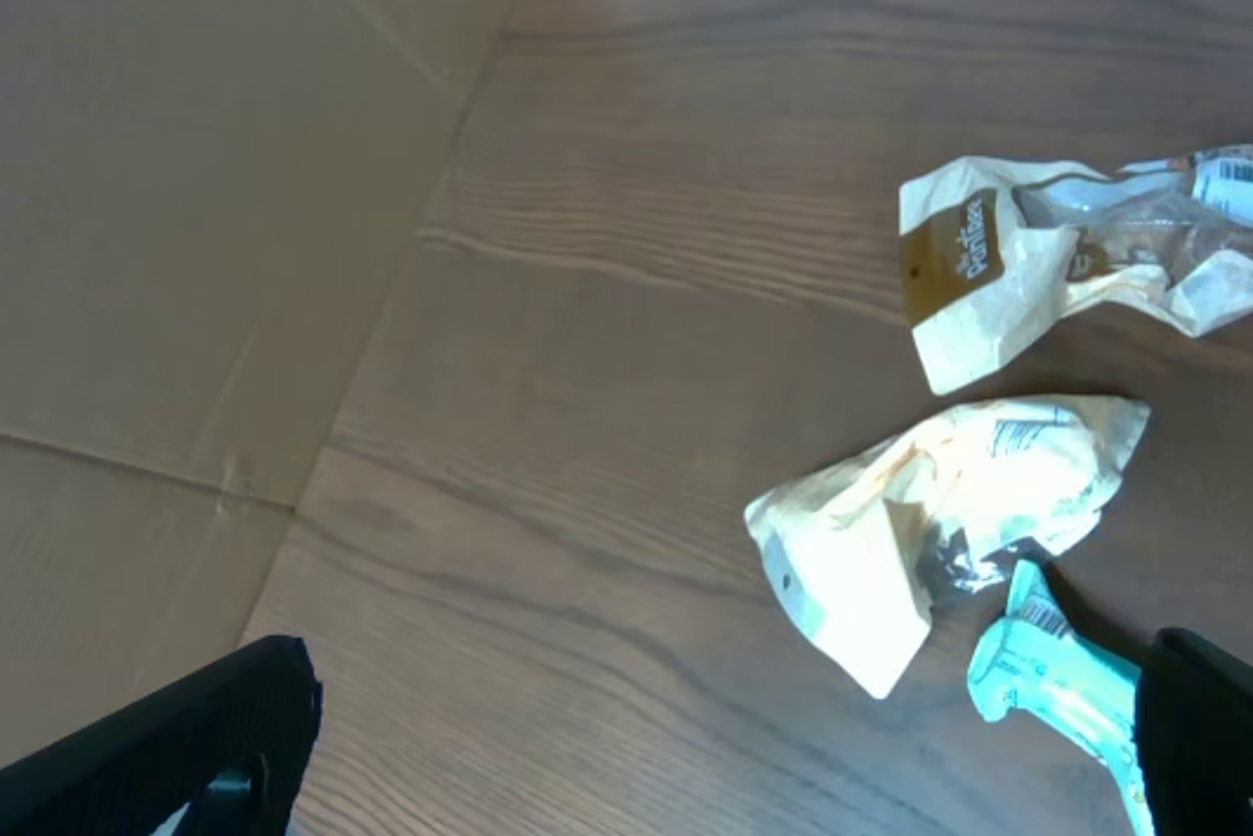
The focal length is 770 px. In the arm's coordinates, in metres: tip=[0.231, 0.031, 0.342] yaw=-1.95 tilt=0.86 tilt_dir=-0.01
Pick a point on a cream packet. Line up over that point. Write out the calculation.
Cream packet: pixel (1188, 237)
Spot straight below the gripper: (931, 681)
Offset right in the picture ≈ 0.145 m
Offset up in the picture ≈ 0.208 m
Picture right, in the arm's axes = (cos(yaw), sin(yaw)) = (cos(-1.95), sin(-1.95)) = (-0.370, -0.929)
Picture up, in the arm's axes = (-sin(yaw), cos(yaw)) = (0.929, -0.370)
Move = offset right × picture right + offset up × picture up = 0.145 × (-0.370, -0.929) + 0.208 × (0.929, -0.370) = (0.140, -0.212) m
Target = tip + move = (0.231, 0.031) + (0.140, -0.212) = (0.371, -0.181) m
Distance to move = √(0.140² + (-0.212)²) = 0.254 m
Lined up to begin with (within 0.02 m)? 0.254 ≥ 0.02, so no
